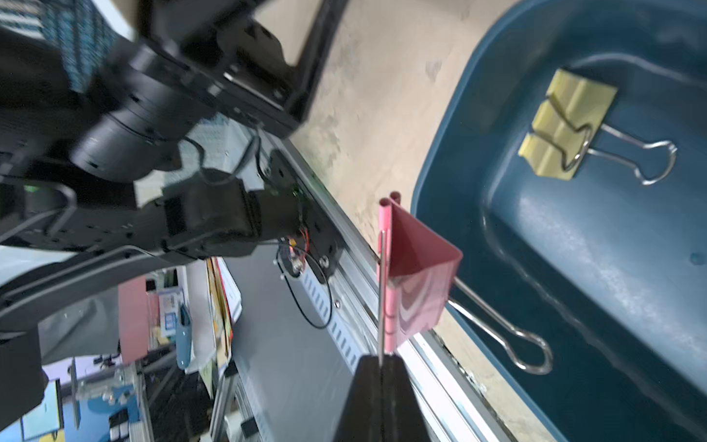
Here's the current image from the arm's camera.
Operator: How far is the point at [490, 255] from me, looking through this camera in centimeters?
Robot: Approximately 22.0cm
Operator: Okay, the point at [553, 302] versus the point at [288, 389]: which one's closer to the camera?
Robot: The point at [553, 302]
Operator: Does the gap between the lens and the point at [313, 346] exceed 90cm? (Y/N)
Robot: N
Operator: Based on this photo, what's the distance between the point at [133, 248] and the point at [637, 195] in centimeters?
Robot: Approximately 39.3cm
